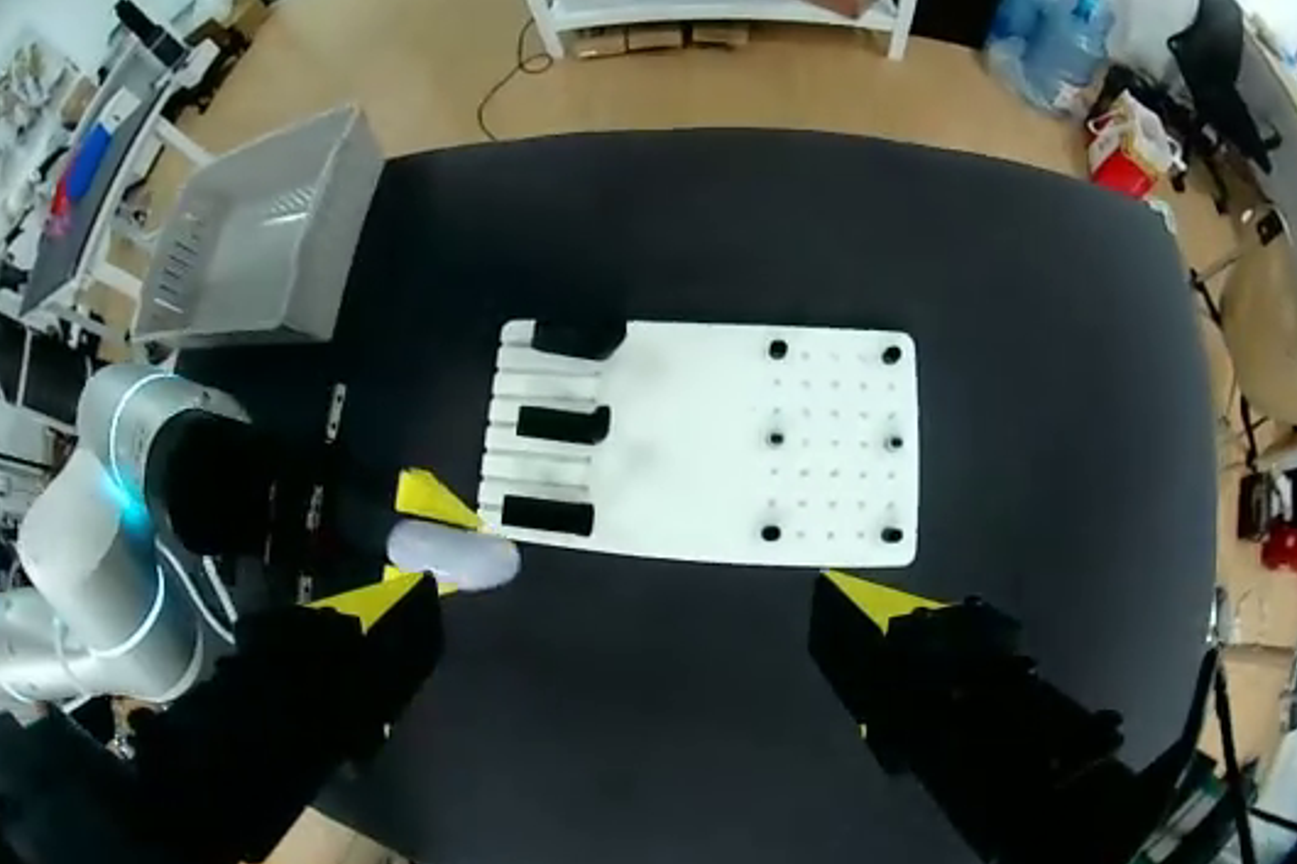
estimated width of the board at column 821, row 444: 15.8 cm
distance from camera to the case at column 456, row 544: 18.9 cm
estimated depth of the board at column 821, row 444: 31.9 cm
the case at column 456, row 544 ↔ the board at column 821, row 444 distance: 23.0 cm
